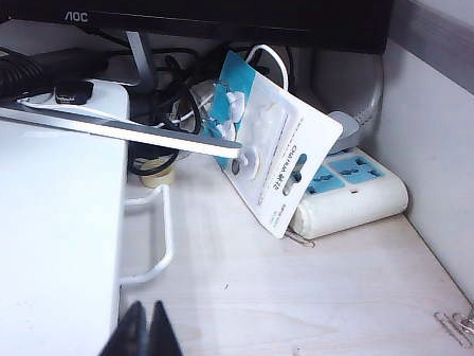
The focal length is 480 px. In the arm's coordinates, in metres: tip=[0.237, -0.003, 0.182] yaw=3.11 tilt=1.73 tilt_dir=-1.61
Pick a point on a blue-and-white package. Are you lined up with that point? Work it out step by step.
Blue-and-white package: at (267, 144)
Where the gripper would land if lowered straight down: below the picture
Offset right in the picture ≈ 0.062 m
Offset up in the picture ≈ 0.292 m
Picture right, in the arm's axes = (cos(yaw), sin(yaw)) = (cos(3.11), sin(3.11)) = (-1.000, 0.032)
Picture up, in the arm's axes = (-sin(yaw), cos(yaw)) = (-0.032, -1.000)
Move = offset right * picture right + offset up * picture up = 0.062 * (-1.000, 0.032) + 0.292 * (-0.032, -1.000) = (-0.071, -0.290) m
Goal = tip + move = (0.237, -0.003) + (-0.071, -0.290) = (0.166, -0.293) m
Distance to move = sqrt((-0.071)^2 + (-0.290)^2) = 0.299 m
Lined up (within 0.02 m)? 0.299 >= 0.02, so no
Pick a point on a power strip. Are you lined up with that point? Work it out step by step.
Power strip: at (351, 185)
Where the gripper would land if lowered straight down: below the picture
Offset right in the picture ≈ 0.129 m
Offset up in the picture ≈ 0.269 m
Picture right, in the arm's axes = (cos(yaw), sin(yaw)) = (cos(3.11), sin(3.11)) = (-1.000, 0.032)
Picture up, in the arm's axes = (-sin(yaw), cos(yaw)) = (-0.032, -1.000)
Move = offset right * picture right + offset up * picture up = 0.129 * (-1.000, 0.032) + 0.269 * (-0.032, -1.000) = (-0.138, -0.265) m
Goal = tip + move = (0.237, -0.003) + (-0.138, -0.265) = (0.099, -0.268) m
Distance to move = sqrt((-0.138)^2 + (-0.265)^2) = 0.299 m
Lined up (within 0.02 m)? 0.299 >= 0.02, so no
